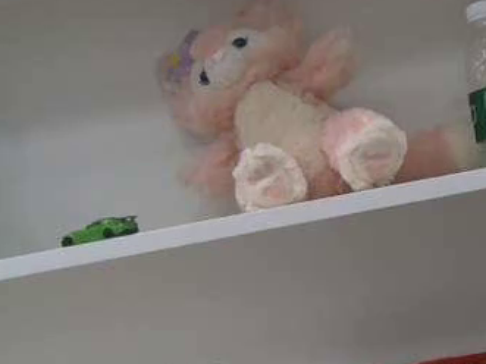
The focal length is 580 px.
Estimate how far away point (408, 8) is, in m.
0.739
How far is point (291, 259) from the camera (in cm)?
75.2
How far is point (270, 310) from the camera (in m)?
0.756
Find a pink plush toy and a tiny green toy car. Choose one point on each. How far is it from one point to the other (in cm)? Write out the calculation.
Pink plush toy: at (243, 85), depth ≈ 64.1 cm
Tiny green toy car: at (109, 225), depth ≈ 58.9 cm
Offset across the image ≈ 20.3 cm
Depth offset = 64.1 − 58.9 = 5.2 cm
Distance = √(offset across the image² + depth offset²) = √(20.3² + 5.2²) = 21.0 cm
